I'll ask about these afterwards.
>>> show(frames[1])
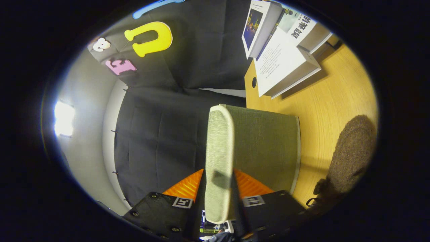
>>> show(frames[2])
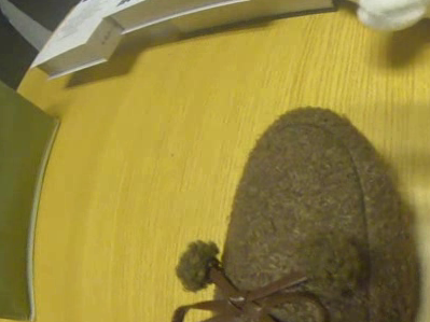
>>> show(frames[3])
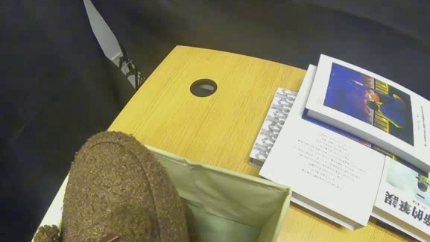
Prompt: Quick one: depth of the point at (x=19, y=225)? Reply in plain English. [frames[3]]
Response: Maybe 60.0 centimetres.

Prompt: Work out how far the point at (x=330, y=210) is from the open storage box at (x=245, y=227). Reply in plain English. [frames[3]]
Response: Roughly 13.0 centimetres.

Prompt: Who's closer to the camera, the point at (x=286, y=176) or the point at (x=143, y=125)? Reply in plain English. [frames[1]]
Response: That would be the point at (x=286, y=176).

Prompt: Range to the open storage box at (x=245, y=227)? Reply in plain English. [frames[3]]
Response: That's 32.3 centimetres.

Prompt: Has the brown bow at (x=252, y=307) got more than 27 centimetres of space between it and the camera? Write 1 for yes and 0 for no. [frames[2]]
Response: 0

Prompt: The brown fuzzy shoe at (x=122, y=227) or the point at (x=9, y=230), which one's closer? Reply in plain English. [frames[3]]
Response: Closer: the brown fuzzy shoe at (x=122, y=227)

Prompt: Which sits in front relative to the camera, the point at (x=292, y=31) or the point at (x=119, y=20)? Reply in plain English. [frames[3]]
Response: Should be the point at (x=292, y=31).

